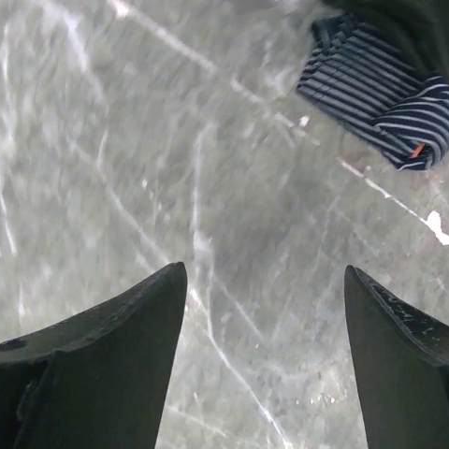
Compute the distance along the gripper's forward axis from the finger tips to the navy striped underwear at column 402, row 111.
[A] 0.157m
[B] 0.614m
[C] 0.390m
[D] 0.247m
A
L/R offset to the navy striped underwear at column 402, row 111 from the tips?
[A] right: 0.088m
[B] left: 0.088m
A
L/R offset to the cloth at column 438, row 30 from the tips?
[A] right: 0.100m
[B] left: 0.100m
A
